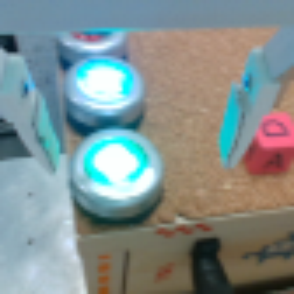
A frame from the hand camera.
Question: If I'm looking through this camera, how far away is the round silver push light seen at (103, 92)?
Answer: about 0.296 meters

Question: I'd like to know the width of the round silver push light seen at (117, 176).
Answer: about 0.063 meters

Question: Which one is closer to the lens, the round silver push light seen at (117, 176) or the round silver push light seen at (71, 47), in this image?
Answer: the round silver push light seen at (117, 176)

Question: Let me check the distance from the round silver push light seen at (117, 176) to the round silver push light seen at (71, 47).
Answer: about 0.147 meters

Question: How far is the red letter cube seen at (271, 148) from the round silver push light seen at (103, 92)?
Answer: about 0.139 meters

